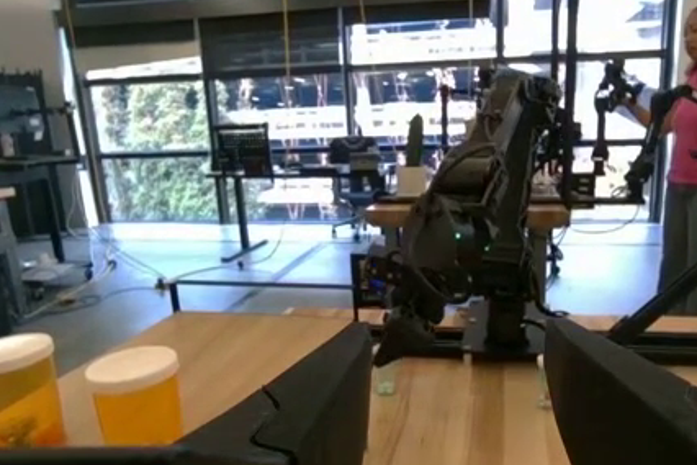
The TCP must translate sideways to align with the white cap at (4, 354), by 9.6 in to the left.
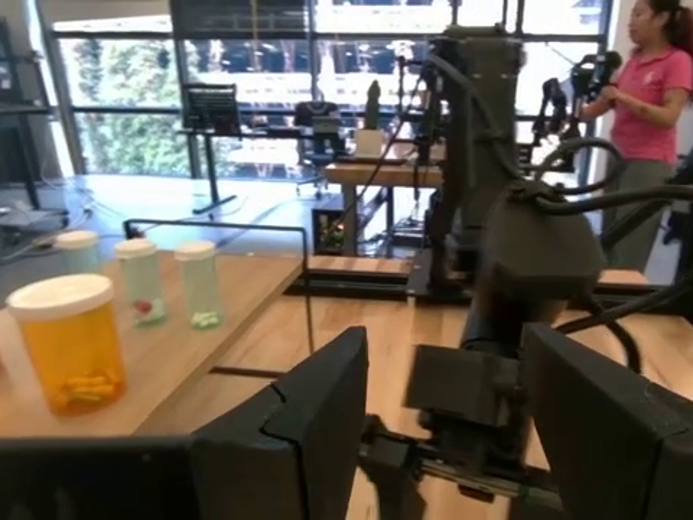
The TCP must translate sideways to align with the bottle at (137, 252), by 7.8 in to the left.
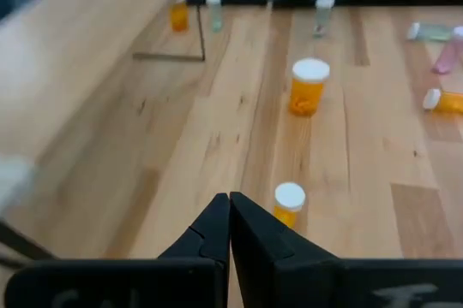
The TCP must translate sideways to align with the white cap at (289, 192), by 2.7 in to the right.
